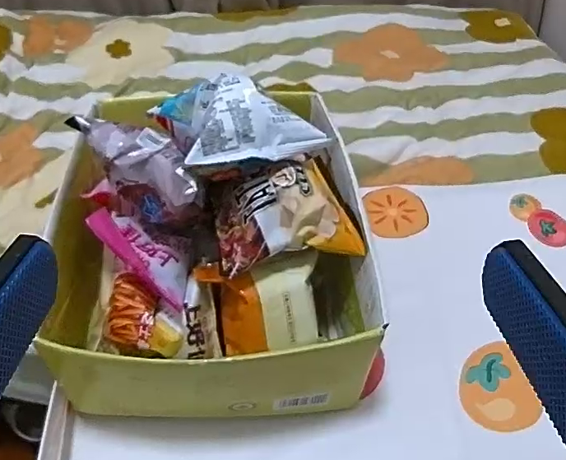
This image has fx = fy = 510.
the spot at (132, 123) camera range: 53.1 centimetres
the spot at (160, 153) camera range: 37.0 centimetres
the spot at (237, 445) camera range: 39.9 centimetres
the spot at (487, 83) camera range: 111.6 centimetres
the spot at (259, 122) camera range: 37.5 centimetres
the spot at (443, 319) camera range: 48.3 centimetres
